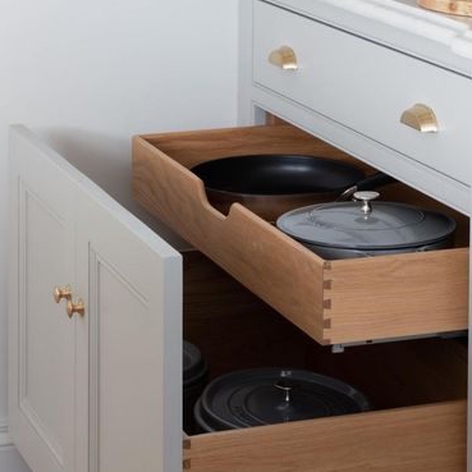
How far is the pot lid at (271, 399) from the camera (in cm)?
355.8
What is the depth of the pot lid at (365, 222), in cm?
334.0
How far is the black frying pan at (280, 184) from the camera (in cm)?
382.8
